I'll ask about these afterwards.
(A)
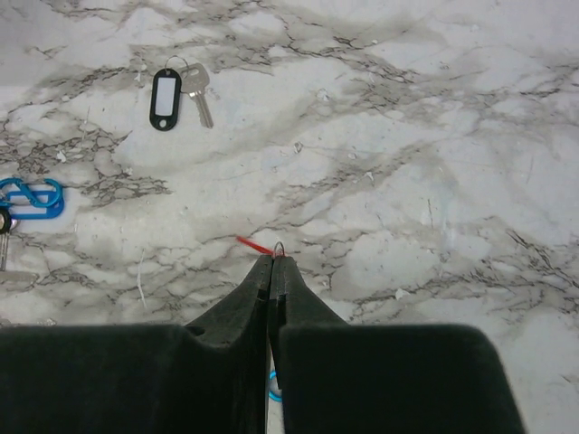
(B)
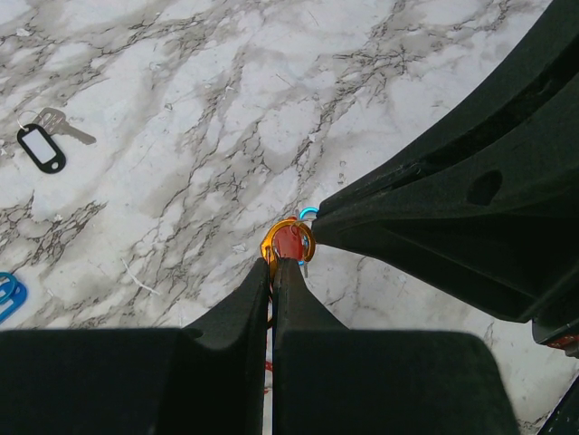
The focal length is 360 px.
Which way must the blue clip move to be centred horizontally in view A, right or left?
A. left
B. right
B
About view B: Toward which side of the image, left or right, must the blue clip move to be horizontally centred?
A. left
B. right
B
